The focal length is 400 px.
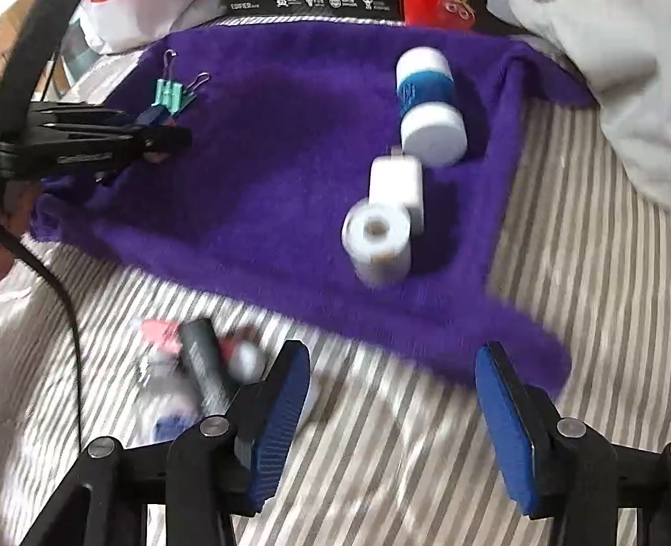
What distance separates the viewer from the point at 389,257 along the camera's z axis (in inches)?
6.54

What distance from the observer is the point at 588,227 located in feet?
0.61

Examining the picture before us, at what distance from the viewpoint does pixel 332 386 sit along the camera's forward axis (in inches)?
7.06

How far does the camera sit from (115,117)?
248 millimetres

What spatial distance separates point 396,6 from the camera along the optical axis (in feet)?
0.97

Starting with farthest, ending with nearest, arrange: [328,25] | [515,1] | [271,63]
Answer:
[271,63] > [328,25] > [515,1]

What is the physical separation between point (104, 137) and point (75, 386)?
0.502 feet

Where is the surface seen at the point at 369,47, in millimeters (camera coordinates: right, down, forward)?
(21, -164, 256)

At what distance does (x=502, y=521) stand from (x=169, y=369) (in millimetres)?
167

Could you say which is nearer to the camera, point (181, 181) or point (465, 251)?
point (465, 251)

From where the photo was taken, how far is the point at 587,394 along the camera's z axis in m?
0.15

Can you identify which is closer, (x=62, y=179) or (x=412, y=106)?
(x=412, y=106)

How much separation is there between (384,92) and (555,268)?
164 millimetres

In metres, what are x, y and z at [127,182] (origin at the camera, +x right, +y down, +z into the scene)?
(-0.165, -0.066, 0.275)

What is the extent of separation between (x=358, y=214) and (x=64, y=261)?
0.24 m

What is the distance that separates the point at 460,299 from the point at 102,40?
0.55 meters

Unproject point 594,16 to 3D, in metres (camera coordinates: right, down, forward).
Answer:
(0.124, -0.128, 0.135)

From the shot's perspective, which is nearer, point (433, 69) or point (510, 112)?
point (510, 112)

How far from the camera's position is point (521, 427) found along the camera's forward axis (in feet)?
0.25

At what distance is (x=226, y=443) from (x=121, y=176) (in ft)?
0.91

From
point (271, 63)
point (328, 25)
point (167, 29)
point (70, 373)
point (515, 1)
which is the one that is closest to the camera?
point (515, 1)

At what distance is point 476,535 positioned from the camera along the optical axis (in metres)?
0.13

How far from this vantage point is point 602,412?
0.468 feet
